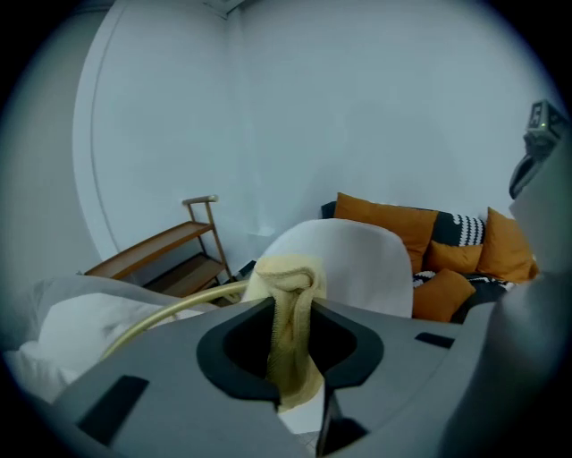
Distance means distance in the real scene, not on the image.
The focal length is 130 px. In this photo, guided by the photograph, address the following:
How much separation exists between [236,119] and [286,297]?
1.239 m

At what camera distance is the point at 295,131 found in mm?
738

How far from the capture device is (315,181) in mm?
809

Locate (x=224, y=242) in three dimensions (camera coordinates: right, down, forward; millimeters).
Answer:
(-468, 95, 986)

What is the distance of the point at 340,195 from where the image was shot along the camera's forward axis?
26.69 inches

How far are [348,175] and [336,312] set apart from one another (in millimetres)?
803

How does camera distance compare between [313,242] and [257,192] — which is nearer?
[313,242]

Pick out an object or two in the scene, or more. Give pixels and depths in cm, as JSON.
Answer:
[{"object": "yellow cloth", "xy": [288, 300], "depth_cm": 9.7}, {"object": "white chair seat", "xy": [371, 265], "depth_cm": 15.5}]

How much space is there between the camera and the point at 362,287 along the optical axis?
15.2cm

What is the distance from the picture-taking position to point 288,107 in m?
0.686

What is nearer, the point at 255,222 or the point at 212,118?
the point at 212,118

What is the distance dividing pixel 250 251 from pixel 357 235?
3.815ft

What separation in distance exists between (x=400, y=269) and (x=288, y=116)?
38.43 inches

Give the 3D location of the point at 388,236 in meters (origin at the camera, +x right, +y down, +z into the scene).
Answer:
(0.144, 0.008, 0.162)

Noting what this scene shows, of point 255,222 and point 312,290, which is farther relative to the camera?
point 255,222

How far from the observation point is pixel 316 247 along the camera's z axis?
0.151 meters

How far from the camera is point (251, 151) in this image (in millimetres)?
929

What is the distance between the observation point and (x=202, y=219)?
2.653 ft
